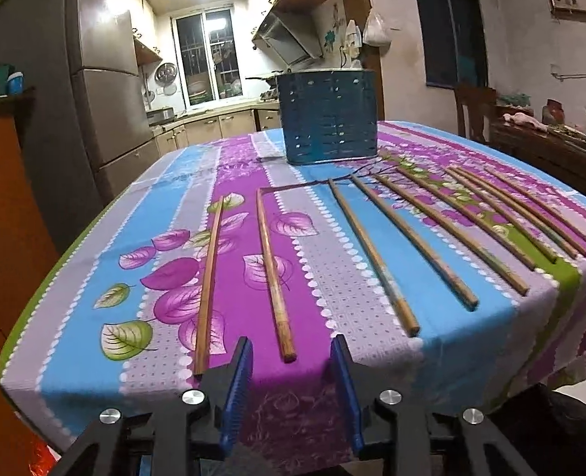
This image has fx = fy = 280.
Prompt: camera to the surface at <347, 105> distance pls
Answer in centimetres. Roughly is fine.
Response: Close to 37 centimetres.

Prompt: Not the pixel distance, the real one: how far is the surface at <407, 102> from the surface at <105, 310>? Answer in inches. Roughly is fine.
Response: Estimated: 74 inches.

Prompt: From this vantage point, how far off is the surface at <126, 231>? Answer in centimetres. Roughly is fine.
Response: I'd estimate 29 centimetres.

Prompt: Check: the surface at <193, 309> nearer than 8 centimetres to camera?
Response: No

